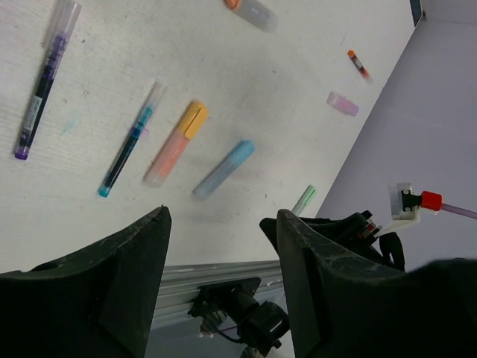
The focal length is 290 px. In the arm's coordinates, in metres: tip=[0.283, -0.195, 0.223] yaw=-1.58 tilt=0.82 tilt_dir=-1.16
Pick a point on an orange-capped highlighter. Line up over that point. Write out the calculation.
Orange-capped highlighter: pixel (196, 115)
Going straight down, the gripper lands at: (73, 112)
Error right in the image ≈ 0.129 m
Error up in the image ≈ -0.032 m
Image right, in the arm's axes = (cos(yaw), sin(yaw)) = (cos(-1.58), sin(-1.58)) = (-0.009, -1.000)
Image up, in the arm's axes = (-sin(yaw), cos(yaw)) = (1.000, -0.009)
Move = error right · image right + error up · image up = 0.129 · (-0.009, -1.000) + (-0.032) · (1.000, -0.009) = (-0.033, -0.129) m
New position = tip + move = (0.283, -0.195) + (-0.033, -0.129) = (0.250, -0.324) m
Distance to move = √((-0.033)² + (-0.129)²) = 0.133 m
Lined up before moving (within 0.02 m)? 0.133 ≥ 0.02, so no
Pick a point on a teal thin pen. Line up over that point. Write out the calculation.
Teal thin pen: pixel (158, 89)
Going straight down, the gripper lands at: (73, 112)
Error right in the image ≈ 0.091 m
Error up in the image ≈ 0.003 m
Image right, in the arm's axes = (cos(yaw), sin(yaw)) = (cos(-1.58), sin(-1.58)) = (-0.009, -1.000)
Image up, in the arm's axes = (-sin(yaw), cos(yaw)) = (1.000, -0.009)
Move = error right · image right + error up · image up = 0.091 · (-0.009, -1.000) + 0.003 · (1.000, -0.009) = (0.002, -0.091) m
New position = tip + move = (0.283, -0.195) + (0.002, -0.091) = (0.285, -0.286) m
Distance to move = √(0.002² + (-0.091)²) = 0.091 m
Lined up before moving (within 0.02 m)? 0.091 ≥ 0.02, so no
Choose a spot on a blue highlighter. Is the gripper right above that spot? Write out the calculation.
Blue highlighter: pixel (244, 149)
Going straight down, the gripper lands at: (73, 112)
Error right in the image ≈ 0.213 m
Error up in the image ≈ -0.108 m
Image right, in the arm's axes = (cos(yaw), sin(yaw)) = (cos(-1.58), sin(-1.58)) = (-0.009, -1.000)
Image up, in the arm's axes = (-sin(yaw), cos(yaw)) = (1.000, -0.009)
Move = error right · image right + error up · image up = 0.213 · (-0.009, -1.000) + (-0.108) · (1.000, -0.009) = (-0.110, -0.212) m
New position = tip + move = (0.283, -0.195) + (-0.110, -0.212) = (0.173, -0.407) m
Distance to move = √((-0.110)² + (-0.212)²) = 0.239 m
Lined up (within 0.02 m)? 0.239 ≥ 0.02, so no
